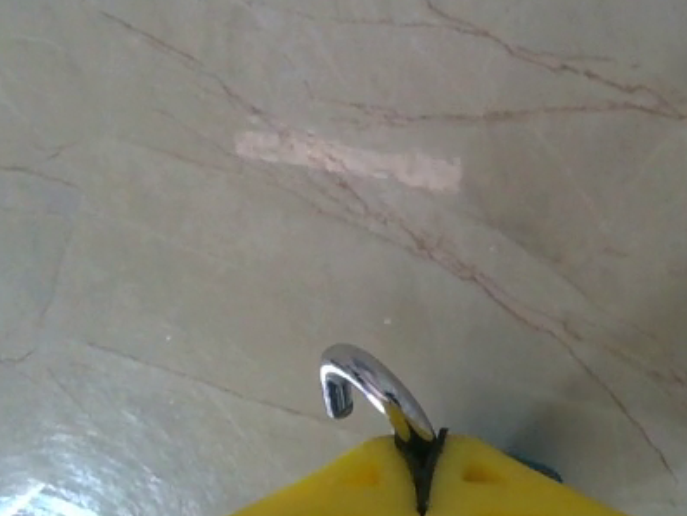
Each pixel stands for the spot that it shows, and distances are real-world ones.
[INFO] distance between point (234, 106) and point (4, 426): 12.1 cm.
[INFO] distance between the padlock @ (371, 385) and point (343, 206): 2.8 cm.
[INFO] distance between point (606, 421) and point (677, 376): 1.4 cm.
